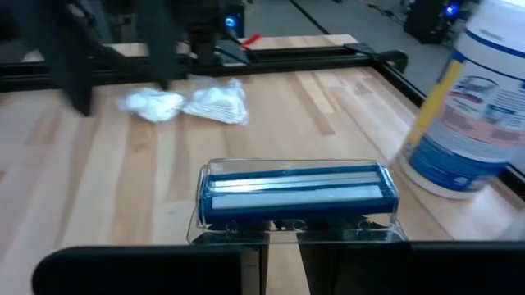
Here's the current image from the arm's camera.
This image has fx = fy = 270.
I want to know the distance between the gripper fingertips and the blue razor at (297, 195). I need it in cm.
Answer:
5.7 cm
